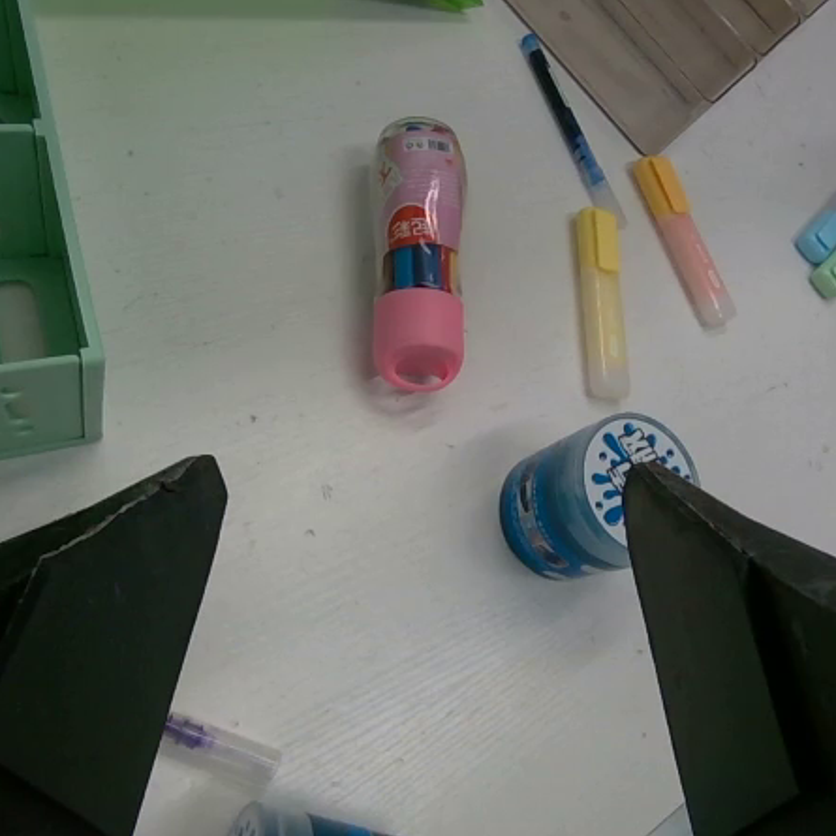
If a horizontal line sweeps up the photo from its bottom edge, which would it touch first, the yellow highlighter at x=607, y=378 or the orange-capped pink highlighter at x=658, y=181?
Answer:
the yellow highlighter
If the gripper visits the orange-capped pink highlighter at x=658, y=181 and then comes home, is the outward part of the trip rightward as seen from the wrist camera?
Answer:
yes
If only the left half of the picture were kept, would the yellow highlighter at x=607, y=378 be cropped out?
Answer:
yes
